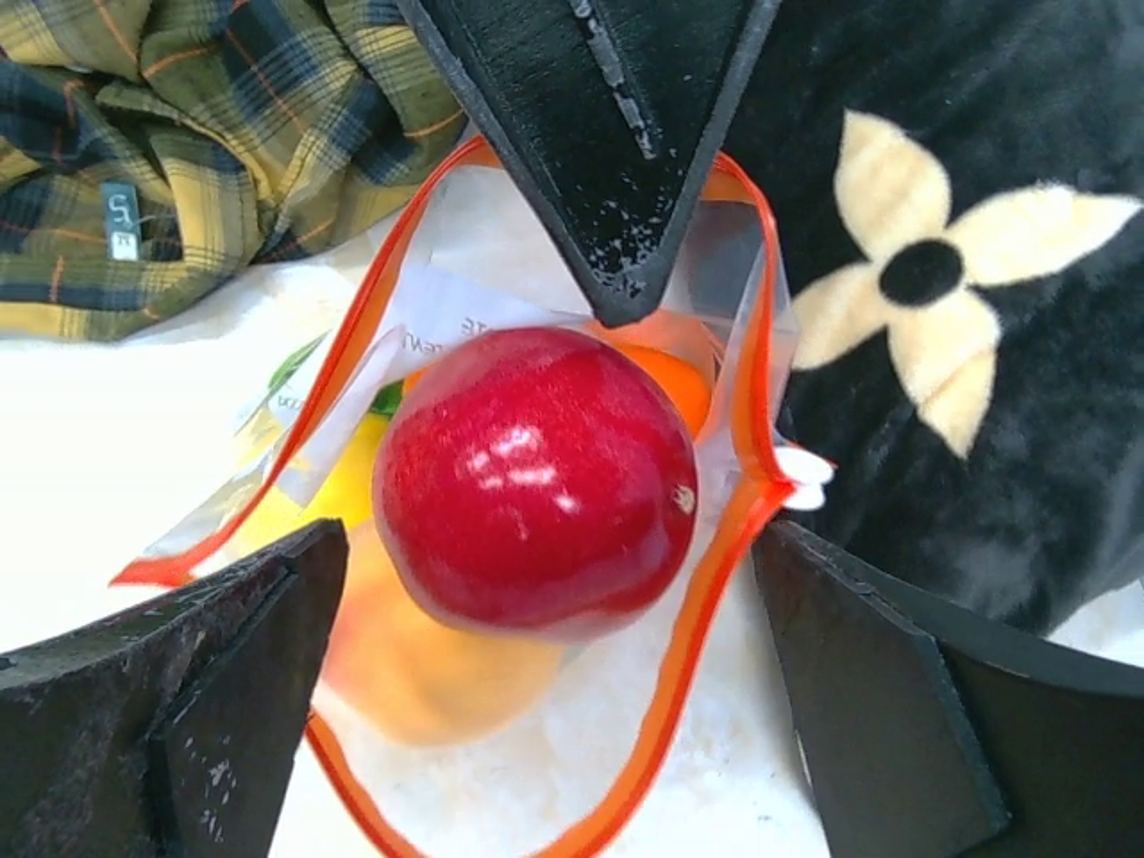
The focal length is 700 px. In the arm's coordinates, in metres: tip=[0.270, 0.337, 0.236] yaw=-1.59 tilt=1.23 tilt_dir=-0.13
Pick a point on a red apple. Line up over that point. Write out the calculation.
Red apple: pixel (533, 469)
Where the gripper would land: (554, 530)
Offset right in the picture ≈ -0.008 m
Offset up in the picture ≈ 0.009 m
Picture right, in the arm's axes = (cos(yaw), sin(yaw)) = (cos(-1.59), sin(-1.59)) = (-0.019, -1.000)
Picture up, in the arm's axes = (-sin(yaw), cos(yaw)) = (1.000, -0.019)
Move = offset right × picture right + offset up × picture up = -0.008 × (-0.019, -1.000) + 0.009 × (1.000, -0.019) = (0.009, 0.008) m
Target = tip + move = (0.270, 0.337) + (0.009, 0.008) = (0.279, 0.345) m
Length of the move = √(0.009² + 0.008²) = 0.012 m
Lined up already (within 0.02 m)? 0.012 < 0.02, so yes
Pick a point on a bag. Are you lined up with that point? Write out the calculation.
Bag: pixel (399, 782)
Where the gripper would land: (554, 530)
Offset right in the picture ≈ -0.004 m
Offset up in the picture ≈ -0.076 m
Picture right, in the arm's axes = (cos(yaw), sin(yaw)) = (cos(-1.59), sin(-1.59)) = (-0.019, -1.000)
Picture up, in the arm's axes = (-sin(yaw), cos(yaw)) = (1.000, -0.019)
Move = offset right × picture right + offset up × picture up = -0.004 × (-0.019, -1.000) + (-0.076) × (1.000, -0.019) = (-0.076, 0.005) m
Target = tip + move = (0.270, 0.337) + (-0.076, 0.005) = (0.194, 0.342) m
Length of the move = √((-0.076)² + 0.005²) = 0.076 m
Lined up (within 0.02 m)? 0.076 ≥ 0.02, so no
